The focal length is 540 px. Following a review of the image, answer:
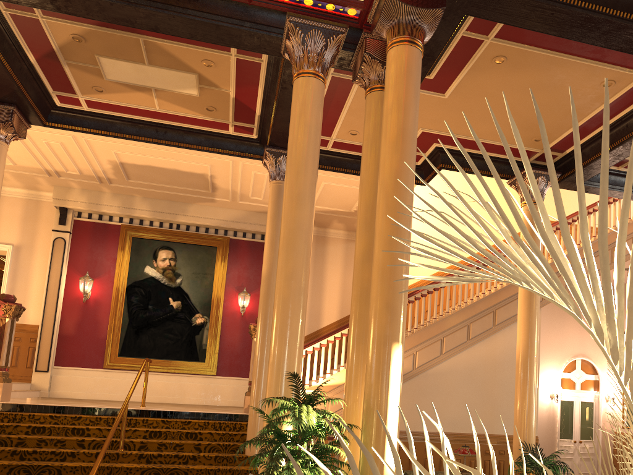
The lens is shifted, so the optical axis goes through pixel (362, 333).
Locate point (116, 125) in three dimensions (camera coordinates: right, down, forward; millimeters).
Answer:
(-3978, -3363, 8718)

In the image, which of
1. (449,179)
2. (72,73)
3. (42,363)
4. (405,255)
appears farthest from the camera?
(449,179)

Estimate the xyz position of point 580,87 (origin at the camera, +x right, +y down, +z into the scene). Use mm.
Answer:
(2921, -3284, 7184)

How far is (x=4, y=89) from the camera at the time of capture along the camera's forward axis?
24.5 feet

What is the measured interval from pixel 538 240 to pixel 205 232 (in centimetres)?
816

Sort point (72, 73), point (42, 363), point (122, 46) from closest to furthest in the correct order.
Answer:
1. point (122, 46)
2. point (72, 73)
3. point (42, 363)

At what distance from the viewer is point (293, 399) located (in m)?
4.91

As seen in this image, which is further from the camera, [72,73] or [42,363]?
[42,363]

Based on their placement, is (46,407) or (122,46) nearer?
(122,46)

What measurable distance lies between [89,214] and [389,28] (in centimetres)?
1004

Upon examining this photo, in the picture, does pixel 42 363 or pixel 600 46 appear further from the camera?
pixel 42 363

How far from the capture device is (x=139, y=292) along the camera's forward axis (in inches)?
505

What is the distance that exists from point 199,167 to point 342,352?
476cm

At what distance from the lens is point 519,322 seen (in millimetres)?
8966

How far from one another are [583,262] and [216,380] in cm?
885

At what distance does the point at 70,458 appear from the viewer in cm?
768

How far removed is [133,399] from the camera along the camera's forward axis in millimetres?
12546

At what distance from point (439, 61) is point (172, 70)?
11.8 ft

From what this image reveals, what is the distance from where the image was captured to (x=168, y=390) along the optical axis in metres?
12.8

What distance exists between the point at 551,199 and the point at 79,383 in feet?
44.9

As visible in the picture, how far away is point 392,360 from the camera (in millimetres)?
4832

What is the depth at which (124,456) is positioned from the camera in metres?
7.85

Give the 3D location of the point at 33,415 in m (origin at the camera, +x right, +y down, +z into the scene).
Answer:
(-5.07, 1.29, 8.39)
